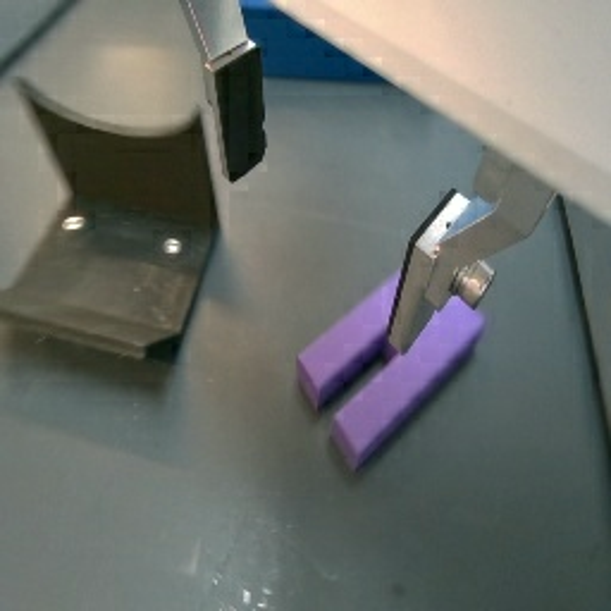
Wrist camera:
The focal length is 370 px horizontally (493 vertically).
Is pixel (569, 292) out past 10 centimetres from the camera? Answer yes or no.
yes
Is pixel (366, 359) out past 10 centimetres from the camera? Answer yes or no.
yes
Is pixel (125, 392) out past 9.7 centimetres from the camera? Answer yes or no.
yes
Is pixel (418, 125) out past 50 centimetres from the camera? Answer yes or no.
no
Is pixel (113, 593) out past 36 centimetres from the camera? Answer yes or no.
no
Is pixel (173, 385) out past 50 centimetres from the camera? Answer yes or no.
no
